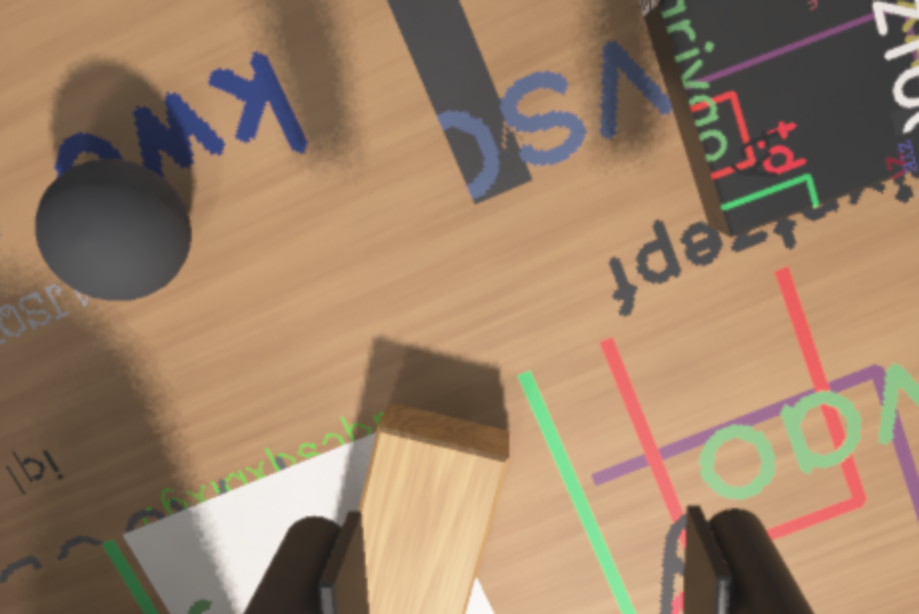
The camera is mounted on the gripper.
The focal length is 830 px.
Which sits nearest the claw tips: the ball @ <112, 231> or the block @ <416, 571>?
The block
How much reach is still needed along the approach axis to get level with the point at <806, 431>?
73mm
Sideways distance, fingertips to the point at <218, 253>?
Left 71mm
